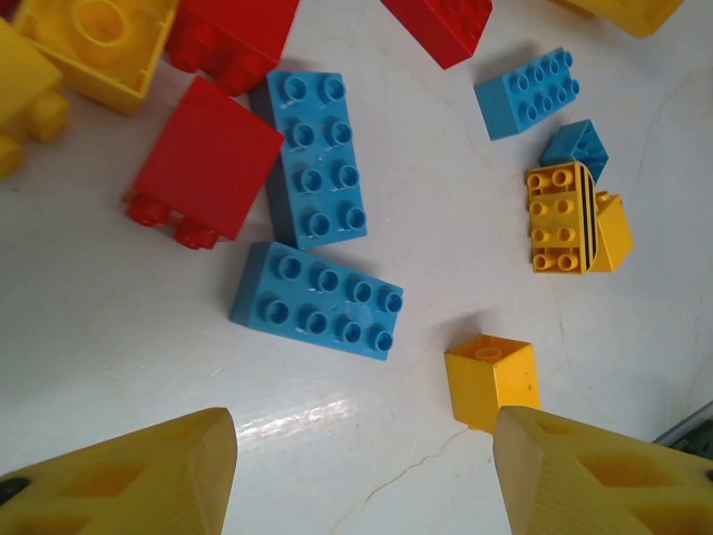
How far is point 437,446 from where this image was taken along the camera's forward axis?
22.6 cm

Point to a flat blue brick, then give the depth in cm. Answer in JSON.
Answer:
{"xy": [319, 299], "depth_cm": 16.3}

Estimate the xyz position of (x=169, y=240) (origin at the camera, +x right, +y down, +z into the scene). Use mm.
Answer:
(-65, -9, 151)

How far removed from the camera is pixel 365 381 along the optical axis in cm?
19.9

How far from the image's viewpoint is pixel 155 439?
7.6 centimetres

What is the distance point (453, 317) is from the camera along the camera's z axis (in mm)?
232

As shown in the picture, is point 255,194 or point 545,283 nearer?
point 255,194

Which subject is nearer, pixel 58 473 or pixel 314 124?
pixel 58 473

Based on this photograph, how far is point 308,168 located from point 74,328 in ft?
0.30

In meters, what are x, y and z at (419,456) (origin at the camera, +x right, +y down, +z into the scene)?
(0.031, 0.095, 0.219)

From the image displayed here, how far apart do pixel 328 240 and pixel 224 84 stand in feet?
0.21

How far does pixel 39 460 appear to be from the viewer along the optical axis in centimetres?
13.1

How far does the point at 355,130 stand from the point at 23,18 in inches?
4.69

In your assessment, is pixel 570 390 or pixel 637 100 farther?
pixel 637 100

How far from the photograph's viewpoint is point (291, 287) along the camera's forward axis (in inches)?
6.17

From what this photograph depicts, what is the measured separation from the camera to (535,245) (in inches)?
10.49

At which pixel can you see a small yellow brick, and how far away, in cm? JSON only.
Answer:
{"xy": [492, 381], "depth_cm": 20.5}

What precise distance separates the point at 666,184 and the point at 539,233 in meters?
0.21

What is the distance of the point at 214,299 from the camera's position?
160 mm
